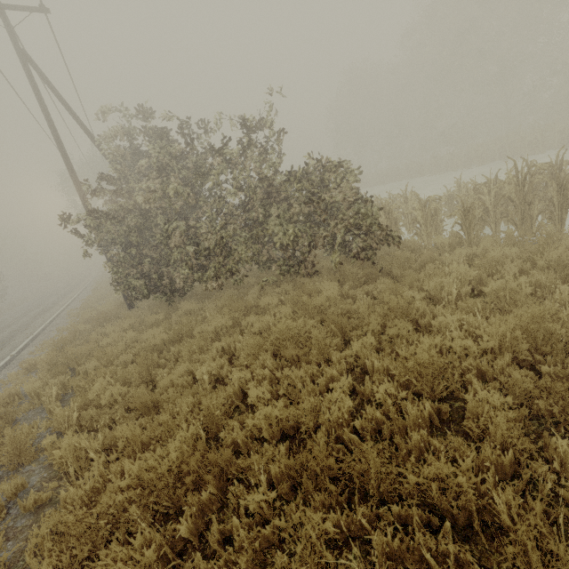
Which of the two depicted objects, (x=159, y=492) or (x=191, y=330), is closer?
(x=159, y=492)

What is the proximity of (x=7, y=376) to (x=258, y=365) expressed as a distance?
32.2 ft

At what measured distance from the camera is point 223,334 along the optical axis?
7141 mm

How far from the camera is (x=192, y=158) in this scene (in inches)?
352

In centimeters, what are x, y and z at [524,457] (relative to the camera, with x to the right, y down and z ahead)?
(207, 149, 246)

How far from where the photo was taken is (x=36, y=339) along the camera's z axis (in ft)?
45.4

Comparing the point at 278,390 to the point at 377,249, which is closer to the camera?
the point at 278,390

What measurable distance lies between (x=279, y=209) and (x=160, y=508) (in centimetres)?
705

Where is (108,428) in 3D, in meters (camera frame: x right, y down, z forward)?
(-3.27, 2.66, 5.27)

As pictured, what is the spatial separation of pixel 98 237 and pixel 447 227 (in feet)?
44.4

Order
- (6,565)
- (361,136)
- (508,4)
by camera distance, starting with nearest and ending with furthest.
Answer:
1. (6,565)
2. (508,4)
3. (361,136)

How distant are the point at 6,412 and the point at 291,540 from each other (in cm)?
709

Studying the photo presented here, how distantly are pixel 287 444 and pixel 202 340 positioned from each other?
12.1 ft

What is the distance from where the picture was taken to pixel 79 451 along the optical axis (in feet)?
14.2

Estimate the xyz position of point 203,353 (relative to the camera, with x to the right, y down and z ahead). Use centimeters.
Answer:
(-181, 154, 634)

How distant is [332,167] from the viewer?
7.71 m

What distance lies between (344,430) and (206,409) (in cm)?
201

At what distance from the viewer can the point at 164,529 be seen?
3.17m

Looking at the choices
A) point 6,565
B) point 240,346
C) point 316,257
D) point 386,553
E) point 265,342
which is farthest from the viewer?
point 316,257

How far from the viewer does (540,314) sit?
346cm

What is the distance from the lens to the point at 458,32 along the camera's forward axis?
75.2ft

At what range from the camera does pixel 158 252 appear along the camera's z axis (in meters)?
10.8
